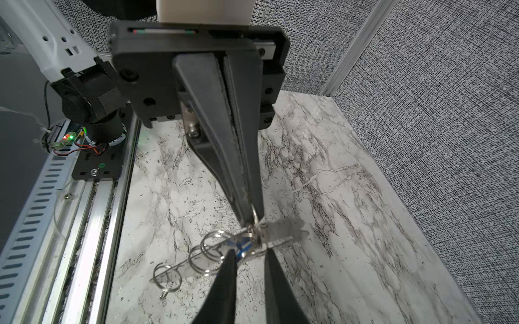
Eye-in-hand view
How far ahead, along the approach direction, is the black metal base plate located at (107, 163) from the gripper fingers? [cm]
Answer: Roughly 24.6 cm.
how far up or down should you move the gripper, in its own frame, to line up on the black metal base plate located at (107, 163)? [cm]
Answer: 8.3 cm down.
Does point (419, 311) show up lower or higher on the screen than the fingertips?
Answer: Lower.
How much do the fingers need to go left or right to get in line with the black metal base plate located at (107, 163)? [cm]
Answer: 27.4 cm left.
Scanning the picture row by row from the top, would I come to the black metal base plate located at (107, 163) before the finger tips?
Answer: Yes.
